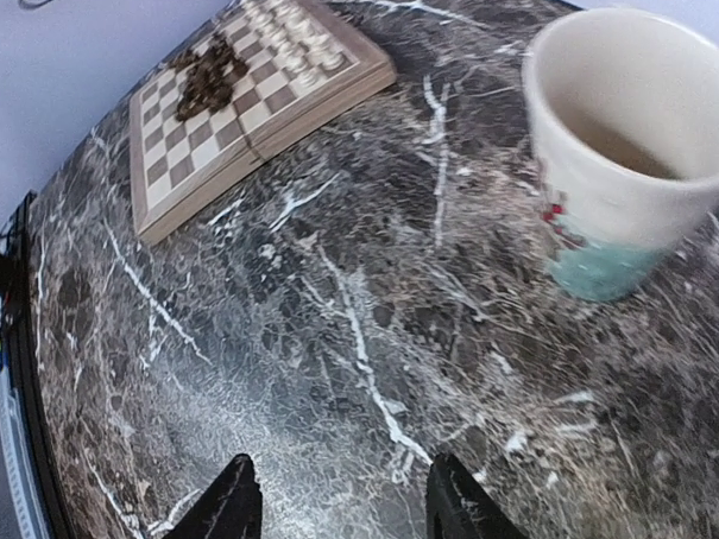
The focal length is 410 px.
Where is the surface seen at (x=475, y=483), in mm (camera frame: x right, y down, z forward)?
(25, 46, 77)

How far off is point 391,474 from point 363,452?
0.022m

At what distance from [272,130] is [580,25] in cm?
26.3

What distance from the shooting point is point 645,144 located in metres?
0.162

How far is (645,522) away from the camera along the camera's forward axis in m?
0.156

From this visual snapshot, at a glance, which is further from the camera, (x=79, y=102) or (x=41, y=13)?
(x=79, y=102)

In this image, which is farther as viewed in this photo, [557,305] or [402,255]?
[402,255]

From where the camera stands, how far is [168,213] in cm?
34.6

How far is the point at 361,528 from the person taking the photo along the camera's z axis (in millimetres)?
210

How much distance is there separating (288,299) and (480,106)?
21.3 centimetres

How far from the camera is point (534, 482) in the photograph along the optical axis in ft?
0.622

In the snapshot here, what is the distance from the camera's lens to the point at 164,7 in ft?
1.743

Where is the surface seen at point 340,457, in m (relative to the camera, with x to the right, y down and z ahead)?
(-0.011, 0.116, 0.232)

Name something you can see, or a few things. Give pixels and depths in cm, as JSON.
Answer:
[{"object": "board", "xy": [169, 190], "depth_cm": 35.5}]

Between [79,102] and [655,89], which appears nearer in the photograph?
[655,89]

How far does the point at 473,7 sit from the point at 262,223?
1.012 feet

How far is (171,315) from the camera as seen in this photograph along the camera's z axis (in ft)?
1.065

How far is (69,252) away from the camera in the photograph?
43.6 centimetres
